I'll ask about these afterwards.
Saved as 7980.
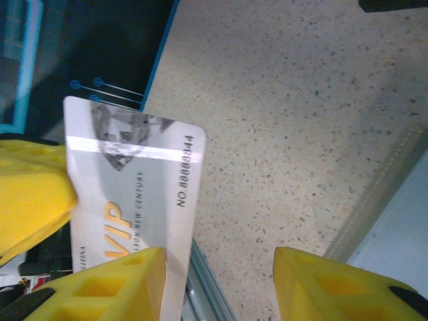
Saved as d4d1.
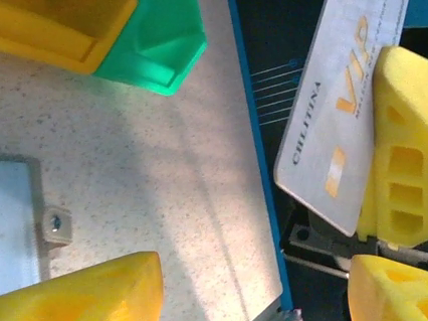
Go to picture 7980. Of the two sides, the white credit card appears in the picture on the left.
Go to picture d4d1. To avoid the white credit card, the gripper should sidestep left.
